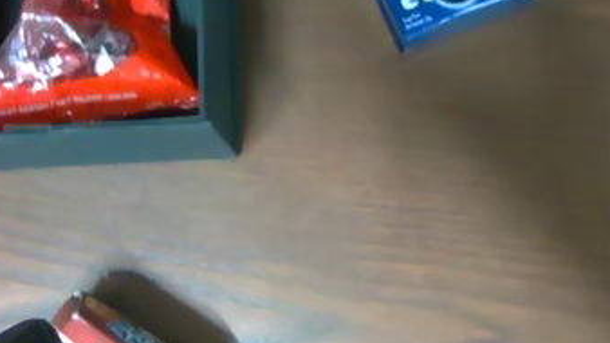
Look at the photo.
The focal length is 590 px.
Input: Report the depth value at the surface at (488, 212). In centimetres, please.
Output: It's about 29.6 cm away.
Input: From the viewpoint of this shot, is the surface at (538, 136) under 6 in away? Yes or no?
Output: No.
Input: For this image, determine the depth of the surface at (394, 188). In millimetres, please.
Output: Around 300 mm.
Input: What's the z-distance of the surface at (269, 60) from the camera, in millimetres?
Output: The surface at (269, 60) sits about 312 mm away.
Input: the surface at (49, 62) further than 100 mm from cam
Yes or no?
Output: Yes.
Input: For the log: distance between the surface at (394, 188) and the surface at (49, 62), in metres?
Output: ~0.171 m
